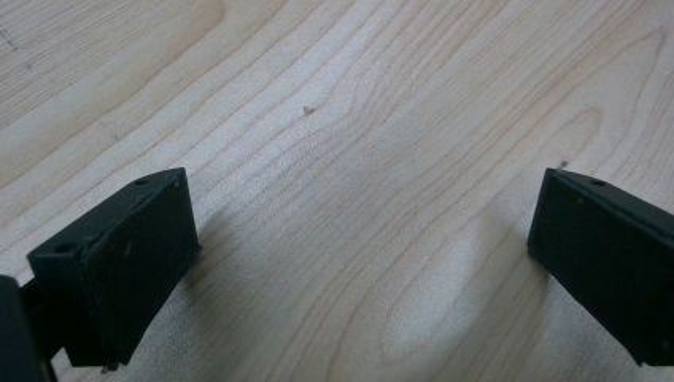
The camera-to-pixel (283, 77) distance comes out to 121 millimetres.
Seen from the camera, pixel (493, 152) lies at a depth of 110 millimetres.
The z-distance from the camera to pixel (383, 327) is 90 millimetres.
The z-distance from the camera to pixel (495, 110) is 117 millimetres.
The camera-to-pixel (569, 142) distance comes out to 112 millimetres.
